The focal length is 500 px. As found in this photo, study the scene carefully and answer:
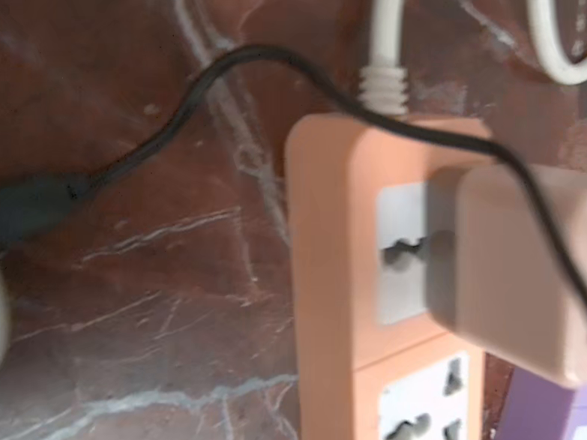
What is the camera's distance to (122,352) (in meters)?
0.130

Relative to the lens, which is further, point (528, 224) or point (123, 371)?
point (123, 371)

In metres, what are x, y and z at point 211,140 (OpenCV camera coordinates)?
(-0.018, -0.018, 0.130)

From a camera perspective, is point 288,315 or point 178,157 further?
point 288,315

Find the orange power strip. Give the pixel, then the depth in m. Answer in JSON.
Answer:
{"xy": [389, 403], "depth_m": 0.132}

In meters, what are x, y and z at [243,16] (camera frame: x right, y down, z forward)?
(-0.011, -0.046, 0.128)

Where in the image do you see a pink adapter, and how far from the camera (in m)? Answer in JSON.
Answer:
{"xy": [537, 271], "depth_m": 0.097}

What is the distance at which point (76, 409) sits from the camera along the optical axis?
128 millimetres

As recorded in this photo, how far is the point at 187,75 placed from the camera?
0.410 ft

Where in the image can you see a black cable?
(264, 55)

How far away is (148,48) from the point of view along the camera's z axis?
0.395 ft

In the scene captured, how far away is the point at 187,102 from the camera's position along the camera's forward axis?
125 mm

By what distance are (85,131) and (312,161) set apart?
4.8 centimetres

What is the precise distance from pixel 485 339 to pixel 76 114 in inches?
3.90

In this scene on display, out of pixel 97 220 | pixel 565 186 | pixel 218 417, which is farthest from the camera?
pixel 218 417

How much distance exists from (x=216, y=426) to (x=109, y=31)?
0.095m

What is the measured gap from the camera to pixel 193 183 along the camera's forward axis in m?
0.130

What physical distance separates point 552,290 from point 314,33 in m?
0.087

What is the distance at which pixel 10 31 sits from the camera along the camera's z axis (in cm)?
11.0

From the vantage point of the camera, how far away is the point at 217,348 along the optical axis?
141mm
